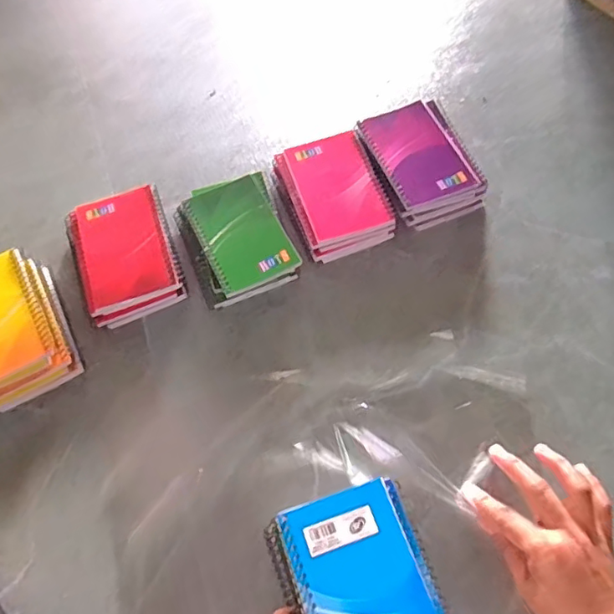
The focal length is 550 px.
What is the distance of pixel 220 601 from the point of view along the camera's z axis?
431 millimetres

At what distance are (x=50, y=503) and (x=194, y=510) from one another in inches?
4.92

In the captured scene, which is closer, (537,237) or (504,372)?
(504,372)

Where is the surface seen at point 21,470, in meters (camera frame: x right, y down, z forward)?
(-0.249, 0.143, 0.483)

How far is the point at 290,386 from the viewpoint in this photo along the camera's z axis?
1.642 feet

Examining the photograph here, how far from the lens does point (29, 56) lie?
760 mm

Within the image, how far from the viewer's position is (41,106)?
700 mm

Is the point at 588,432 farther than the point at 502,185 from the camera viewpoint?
No

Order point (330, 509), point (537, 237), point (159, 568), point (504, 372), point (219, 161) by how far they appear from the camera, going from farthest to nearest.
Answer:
point (219, 161) > point (537, 237) > point (504, 372) > point (159, 568) > point (330, 509)

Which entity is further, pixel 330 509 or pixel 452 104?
pixel 452 104

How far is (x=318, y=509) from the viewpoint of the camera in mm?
396

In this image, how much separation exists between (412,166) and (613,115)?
26.2 centimetres

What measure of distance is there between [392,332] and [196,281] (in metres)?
0.20

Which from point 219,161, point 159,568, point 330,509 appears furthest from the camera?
point 219,161

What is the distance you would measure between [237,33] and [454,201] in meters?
0.41

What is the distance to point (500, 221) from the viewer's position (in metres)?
0.58

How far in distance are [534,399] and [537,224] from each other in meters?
0.20

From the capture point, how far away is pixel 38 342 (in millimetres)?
519

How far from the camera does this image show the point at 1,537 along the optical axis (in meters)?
0.45

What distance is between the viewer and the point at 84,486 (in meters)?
0.48

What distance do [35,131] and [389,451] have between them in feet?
1.84

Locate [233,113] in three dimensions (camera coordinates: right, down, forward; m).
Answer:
(-0.091, -0.240, 0.685)

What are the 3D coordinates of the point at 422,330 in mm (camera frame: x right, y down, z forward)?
(109, 22, 522)
